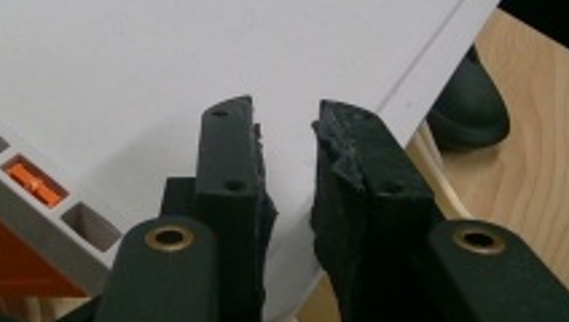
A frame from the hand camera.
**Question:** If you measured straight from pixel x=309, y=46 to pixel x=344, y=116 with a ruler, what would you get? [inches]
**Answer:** approx. 2.5 inches

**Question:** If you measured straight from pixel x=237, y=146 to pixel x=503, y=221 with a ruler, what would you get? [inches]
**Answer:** approx. 13.1 inches

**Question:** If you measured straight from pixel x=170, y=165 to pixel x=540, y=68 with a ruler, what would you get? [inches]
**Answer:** approx. 18.9 inches

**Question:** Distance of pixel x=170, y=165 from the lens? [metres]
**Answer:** approx. 0.110 metres

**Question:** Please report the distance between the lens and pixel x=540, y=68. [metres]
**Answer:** approx. 0.518 metres

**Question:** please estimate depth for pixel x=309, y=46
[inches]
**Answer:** approx. 6.2 inches

